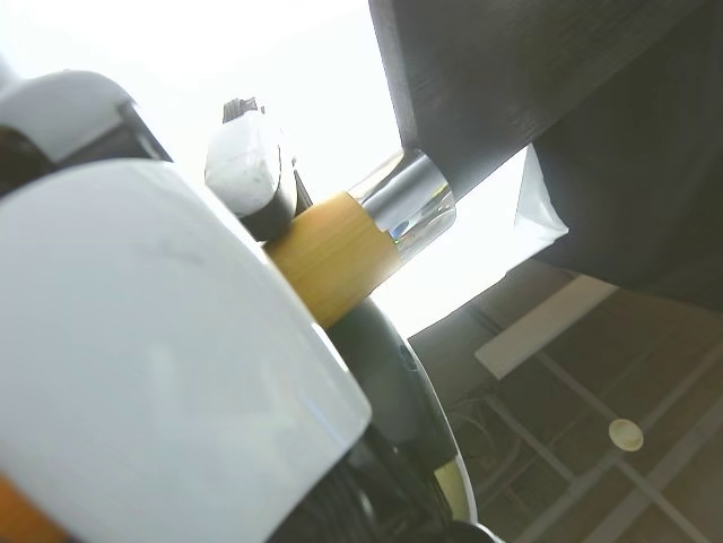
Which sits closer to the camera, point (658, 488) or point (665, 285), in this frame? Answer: point (665, 285)
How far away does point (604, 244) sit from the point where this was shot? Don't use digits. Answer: eighty-three centimetres
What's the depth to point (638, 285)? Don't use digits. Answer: ninety-five centimetres
